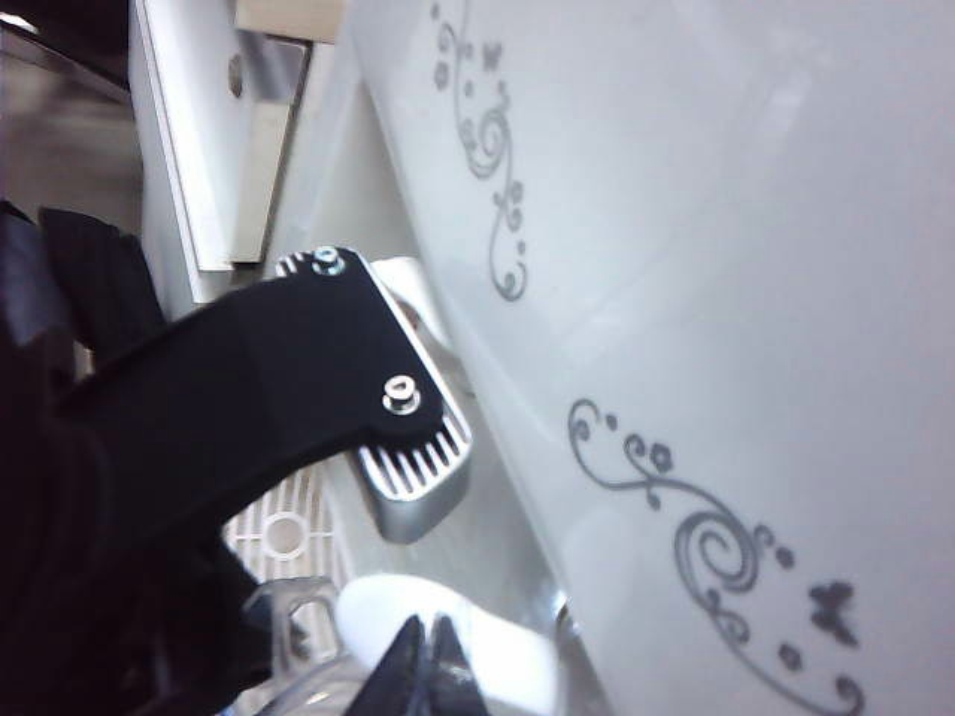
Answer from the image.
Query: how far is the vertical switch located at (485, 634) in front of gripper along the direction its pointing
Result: 2.0 cm
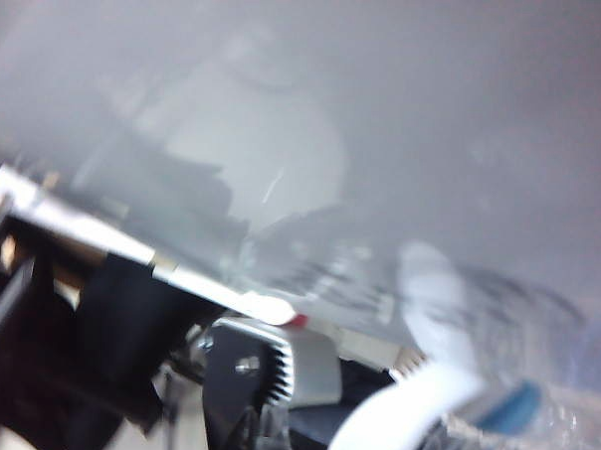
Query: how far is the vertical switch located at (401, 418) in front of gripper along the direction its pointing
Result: 1.9 cm
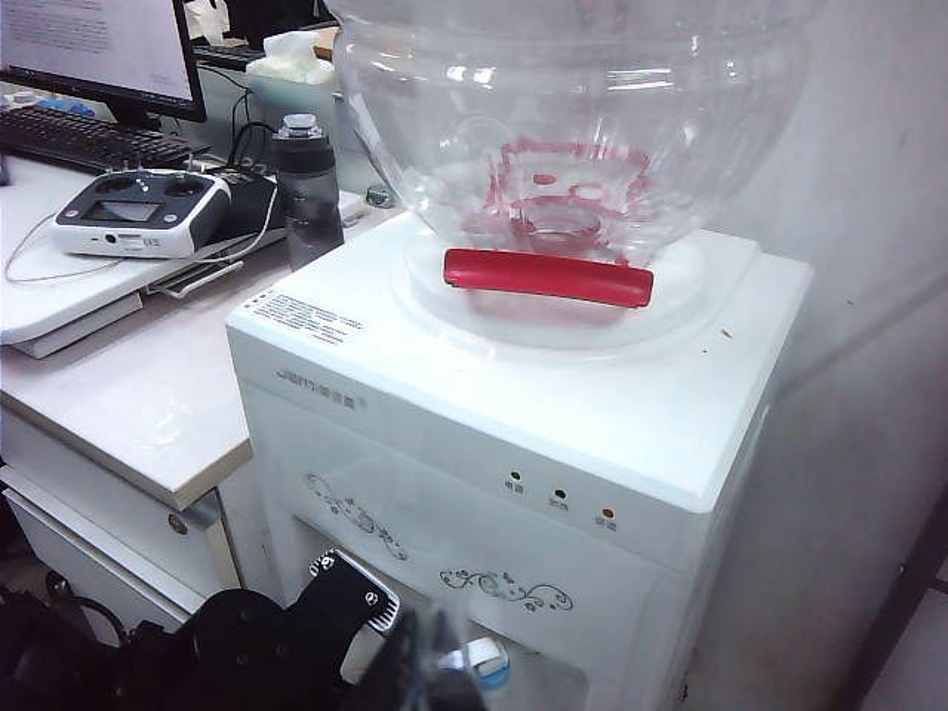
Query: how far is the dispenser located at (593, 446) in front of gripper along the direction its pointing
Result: 18.7 cm
